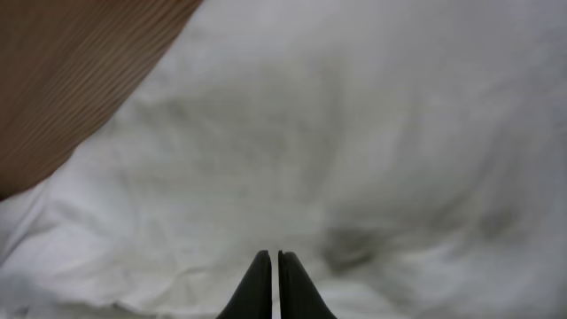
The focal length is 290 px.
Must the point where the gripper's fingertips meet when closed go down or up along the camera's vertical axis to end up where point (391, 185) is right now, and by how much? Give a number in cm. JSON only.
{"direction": "up", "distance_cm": 2.4}

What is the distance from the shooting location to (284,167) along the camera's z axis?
135mm

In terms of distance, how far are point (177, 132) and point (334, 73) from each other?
9.2 centimetres

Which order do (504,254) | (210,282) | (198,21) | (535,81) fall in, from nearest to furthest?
(535,81)
(504,254)
(198,21)
(210,282)

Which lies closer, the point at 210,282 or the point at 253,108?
the point at 253,108

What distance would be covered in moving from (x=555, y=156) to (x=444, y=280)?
0.06 metres

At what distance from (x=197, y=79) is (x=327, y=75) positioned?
65 mm

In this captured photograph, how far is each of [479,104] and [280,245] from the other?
109 mm

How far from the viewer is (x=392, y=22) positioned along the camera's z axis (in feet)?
0.32

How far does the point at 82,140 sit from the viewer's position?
199 millimetres

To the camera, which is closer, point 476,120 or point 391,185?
point 476,120

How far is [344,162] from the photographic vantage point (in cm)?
12.1

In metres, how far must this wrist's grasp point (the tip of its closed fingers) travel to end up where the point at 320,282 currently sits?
0.07

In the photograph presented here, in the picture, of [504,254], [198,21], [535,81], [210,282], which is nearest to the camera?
[535,81]

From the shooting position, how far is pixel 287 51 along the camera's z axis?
0.380ft

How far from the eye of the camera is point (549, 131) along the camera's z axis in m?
0.09

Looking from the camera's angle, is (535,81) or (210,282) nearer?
(535,81)

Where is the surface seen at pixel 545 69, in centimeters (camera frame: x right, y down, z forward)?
(7.8, -2.6, 8.4)

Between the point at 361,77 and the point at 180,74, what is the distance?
89mm

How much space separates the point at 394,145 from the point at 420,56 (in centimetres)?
3.3

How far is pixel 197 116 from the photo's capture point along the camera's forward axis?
147 millimetres

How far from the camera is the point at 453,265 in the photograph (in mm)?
116

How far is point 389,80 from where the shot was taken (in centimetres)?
10.3

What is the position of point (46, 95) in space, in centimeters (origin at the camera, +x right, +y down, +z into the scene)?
(-16.4, -4.5, 19.9)

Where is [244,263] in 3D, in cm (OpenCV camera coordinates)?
(-2.1, 6.2, 16.9)

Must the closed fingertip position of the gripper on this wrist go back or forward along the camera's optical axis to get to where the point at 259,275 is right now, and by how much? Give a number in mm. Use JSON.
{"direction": "back", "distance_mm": 21}

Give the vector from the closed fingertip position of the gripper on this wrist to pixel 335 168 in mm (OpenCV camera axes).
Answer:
(24, -30, 29)
